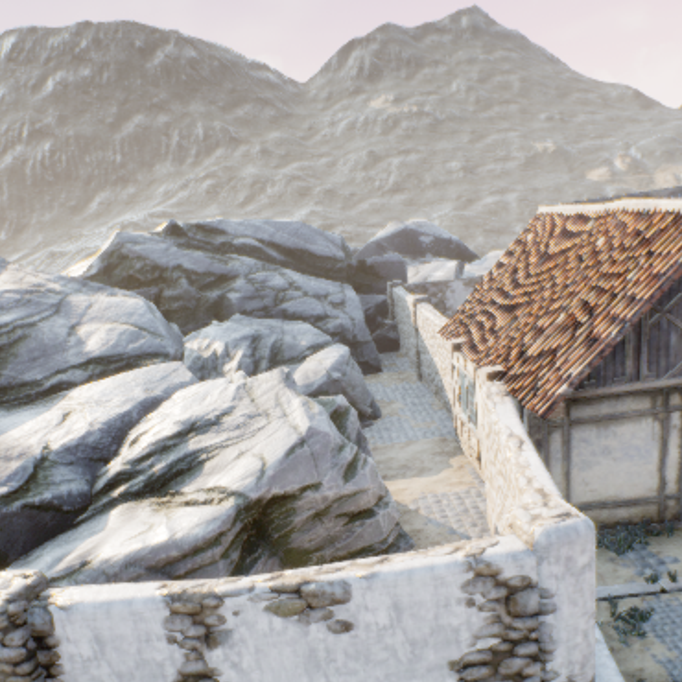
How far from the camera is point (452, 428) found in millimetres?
17957

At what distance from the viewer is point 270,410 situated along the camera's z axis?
11.7 meters

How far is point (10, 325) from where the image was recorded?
16.5 m

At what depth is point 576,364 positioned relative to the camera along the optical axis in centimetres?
1003

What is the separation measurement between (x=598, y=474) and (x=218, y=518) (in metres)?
7.12

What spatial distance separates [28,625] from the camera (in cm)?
580

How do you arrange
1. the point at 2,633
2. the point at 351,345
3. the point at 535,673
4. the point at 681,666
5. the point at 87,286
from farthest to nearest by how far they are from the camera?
the point at 351,345
the point at 87,286
the point at 681,666
the point at 535,673
the point at 2,633

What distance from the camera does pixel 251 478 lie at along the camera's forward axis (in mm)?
9765

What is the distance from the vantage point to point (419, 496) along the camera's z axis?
45.4 ft

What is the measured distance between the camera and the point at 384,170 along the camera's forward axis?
81.7 meters

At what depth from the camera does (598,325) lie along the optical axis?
10433 millimetres

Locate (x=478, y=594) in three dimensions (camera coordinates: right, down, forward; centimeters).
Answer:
(143, 268, 604)

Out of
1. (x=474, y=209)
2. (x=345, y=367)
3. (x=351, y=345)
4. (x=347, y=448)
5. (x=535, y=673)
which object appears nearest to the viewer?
(x=535, y=673)

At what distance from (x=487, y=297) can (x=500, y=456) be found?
6.99 meters

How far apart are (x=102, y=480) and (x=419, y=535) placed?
21.4 ft

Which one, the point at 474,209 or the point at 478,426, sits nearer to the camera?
the point at 478,426

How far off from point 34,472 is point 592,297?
10.8m

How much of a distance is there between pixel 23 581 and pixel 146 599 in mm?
1411

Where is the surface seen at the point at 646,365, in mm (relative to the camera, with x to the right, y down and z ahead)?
(5210, 491, 10499)

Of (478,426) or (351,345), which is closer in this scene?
(478,426)

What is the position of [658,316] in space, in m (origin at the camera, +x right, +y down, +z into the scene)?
(5.29, -0.35, 10.34)

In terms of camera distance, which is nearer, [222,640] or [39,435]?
[222,640]

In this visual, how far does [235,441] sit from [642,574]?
7586 mm
